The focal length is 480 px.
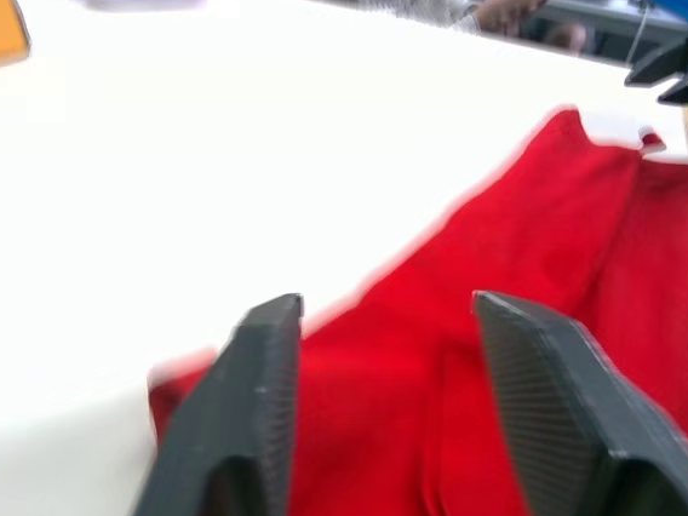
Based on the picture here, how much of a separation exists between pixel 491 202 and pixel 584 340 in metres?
0.263

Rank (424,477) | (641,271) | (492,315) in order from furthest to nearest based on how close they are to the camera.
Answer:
(641,271), (424,477), (492,315)

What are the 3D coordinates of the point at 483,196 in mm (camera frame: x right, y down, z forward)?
(96, -42, 330)

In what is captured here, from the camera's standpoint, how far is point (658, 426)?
2.30 inches

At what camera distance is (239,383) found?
0.064 m

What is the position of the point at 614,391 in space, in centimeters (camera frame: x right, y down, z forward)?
(3.5, 1.8, 6.2)

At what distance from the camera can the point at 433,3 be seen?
92.4cm

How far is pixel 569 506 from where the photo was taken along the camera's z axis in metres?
0.062

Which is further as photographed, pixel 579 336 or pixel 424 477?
pixel 424 477

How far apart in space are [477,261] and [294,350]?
194mm

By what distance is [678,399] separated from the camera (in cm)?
21.2

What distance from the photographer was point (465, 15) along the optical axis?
3.123 ft

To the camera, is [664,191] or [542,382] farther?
[664,191]

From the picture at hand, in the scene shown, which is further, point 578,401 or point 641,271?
point 641,271

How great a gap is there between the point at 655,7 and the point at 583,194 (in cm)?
87.0

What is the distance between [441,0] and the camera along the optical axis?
0.922 metres

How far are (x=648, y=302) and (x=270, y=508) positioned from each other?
0.259 m

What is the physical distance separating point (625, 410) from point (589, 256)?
0.782 ft

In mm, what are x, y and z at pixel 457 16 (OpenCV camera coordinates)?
(222, -474, 942)

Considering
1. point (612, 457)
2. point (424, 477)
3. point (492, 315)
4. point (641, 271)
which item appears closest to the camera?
point (612, 457)

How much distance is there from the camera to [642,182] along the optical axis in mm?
367

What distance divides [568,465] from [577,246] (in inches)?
9.67

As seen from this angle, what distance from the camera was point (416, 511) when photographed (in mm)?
141
